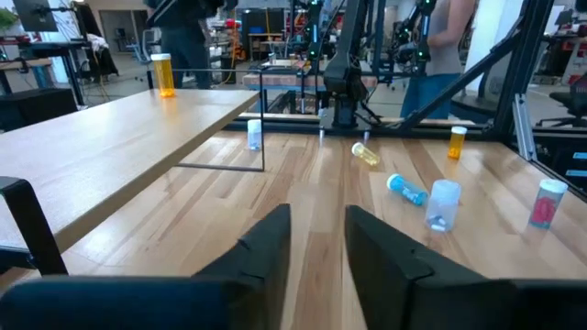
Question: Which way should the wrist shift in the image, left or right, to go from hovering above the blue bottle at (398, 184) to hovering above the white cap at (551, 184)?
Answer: Right.

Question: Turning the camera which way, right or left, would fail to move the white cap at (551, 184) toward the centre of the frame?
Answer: Left.

